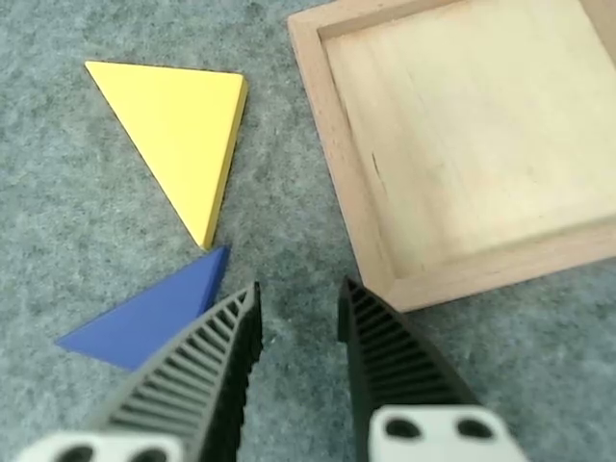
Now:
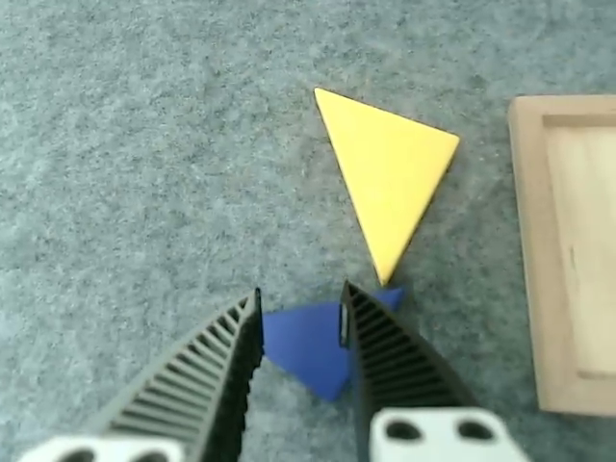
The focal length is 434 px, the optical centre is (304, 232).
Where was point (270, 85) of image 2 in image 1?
[43, 71]
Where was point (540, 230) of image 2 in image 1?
[341, 147]
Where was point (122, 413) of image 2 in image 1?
on the gripper
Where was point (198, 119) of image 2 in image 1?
out of view
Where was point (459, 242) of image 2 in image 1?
[271, 181]
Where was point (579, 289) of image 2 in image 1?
[390, 193]
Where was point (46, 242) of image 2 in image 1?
out of view
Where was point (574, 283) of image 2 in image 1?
[383, 189]
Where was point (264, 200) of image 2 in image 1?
[68, 200]
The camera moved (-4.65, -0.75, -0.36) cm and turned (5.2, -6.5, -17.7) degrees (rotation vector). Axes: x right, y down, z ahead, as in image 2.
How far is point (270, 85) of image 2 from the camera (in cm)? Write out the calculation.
Match in image 1: (43, 71)
Lens distortion: small
Corrected for the turn = (43, 71) rotated by (-5.2, 6.5, 17.7) degrees = (162, 63)
Disparity in x = 162 - 270 = -108 px
Pixels from centre = 162 - 304 = -142 px
Depth = (focal length * move right - pixels from centre * move ahead) / disparity = (434 * (-4.65) - (-142) * (-0.36)) / (-108) = (-2018.1 - 51.12) / (-108) = -2069.22 / (-108) = 19.2 cm
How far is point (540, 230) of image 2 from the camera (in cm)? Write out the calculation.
Match in image 1: (341, 147)
Lens distortion: small
Corrected for the turn = (341, 147) rotated by (-5.2, 6.5, 17.7) degrees = (408, 208)
Disparity in x = 408 - 540 = -132 px
Pixels from centre = 408 - 304 = 104 px
Depth = (focal length * move right - pixels from centre * move ahead) / disparity = (434 * (-4.65) - 104 * (-0.36)) / (-132) = (-2018.1 - (-37.44)) / (-132) = -1980.66 / (-132) = 15.0 cm
